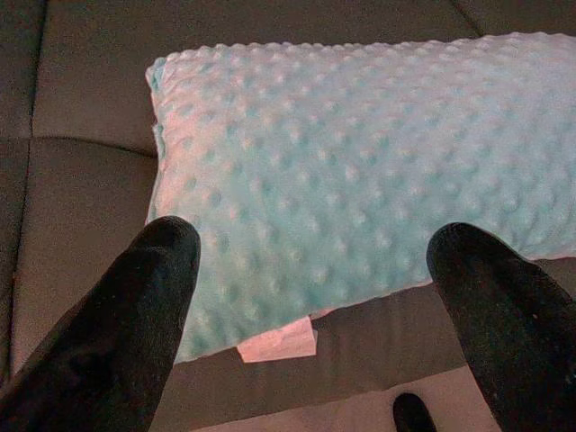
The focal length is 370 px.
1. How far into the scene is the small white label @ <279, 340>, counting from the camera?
21.1 cm
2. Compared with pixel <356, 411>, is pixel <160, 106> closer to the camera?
Yes
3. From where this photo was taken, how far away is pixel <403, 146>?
22.3 cm
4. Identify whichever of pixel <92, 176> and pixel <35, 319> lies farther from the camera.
Pixel <92, 176>
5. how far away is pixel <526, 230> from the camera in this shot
22.9 cm
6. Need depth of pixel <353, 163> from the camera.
21.2 cm
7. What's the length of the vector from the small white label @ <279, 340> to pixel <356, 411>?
58.9 cm
